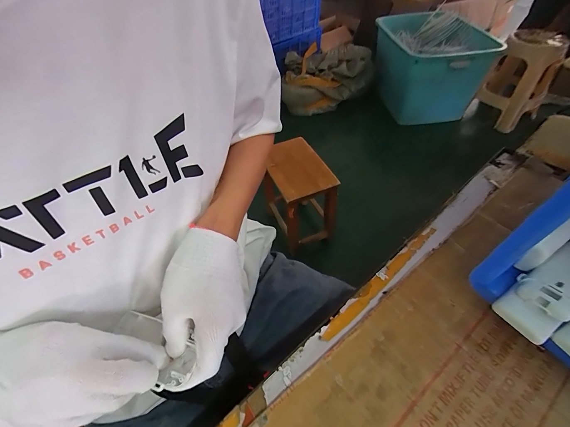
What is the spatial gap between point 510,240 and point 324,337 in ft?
0.671

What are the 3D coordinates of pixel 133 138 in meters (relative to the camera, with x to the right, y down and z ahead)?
(-0.106, -0.052, 0.190)

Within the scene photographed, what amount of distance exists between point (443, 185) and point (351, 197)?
0.678m

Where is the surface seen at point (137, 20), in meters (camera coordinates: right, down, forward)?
(-0.091, -0.120, 0.168)

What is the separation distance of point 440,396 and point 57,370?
313mm

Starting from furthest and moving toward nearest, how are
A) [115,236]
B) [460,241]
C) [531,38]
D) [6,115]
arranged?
[531,38], [460,241], [115,236], [6,115]

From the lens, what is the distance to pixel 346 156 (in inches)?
81.24

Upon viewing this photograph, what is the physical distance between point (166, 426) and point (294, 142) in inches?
36.15

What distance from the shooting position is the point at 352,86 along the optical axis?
170.3cm

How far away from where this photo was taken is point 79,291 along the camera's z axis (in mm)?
212

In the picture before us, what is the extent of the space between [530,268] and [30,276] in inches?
16.93

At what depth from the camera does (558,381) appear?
0.826 ft

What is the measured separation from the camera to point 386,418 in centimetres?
24.8

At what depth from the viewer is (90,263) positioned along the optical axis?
20.8 centimetres

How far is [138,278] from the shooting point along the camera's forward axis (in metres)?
0.247

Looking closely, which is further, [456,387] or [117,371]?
[456,387]

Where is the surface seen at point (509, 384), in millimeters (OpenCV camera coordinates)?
(212, 161, 256)

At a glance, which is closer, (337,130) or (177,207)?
(177,207)

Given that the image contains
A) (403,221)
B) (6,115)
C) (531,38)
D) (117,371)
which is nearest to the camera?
(6,115)

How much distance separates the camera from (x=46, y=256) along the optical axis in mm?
184

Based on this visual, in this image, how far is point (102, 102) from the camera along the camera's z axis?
0.171 meters

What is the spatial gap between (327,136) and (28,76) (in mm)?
2091

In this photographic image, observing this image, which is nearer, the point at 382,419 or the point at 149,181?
the point at 149,181
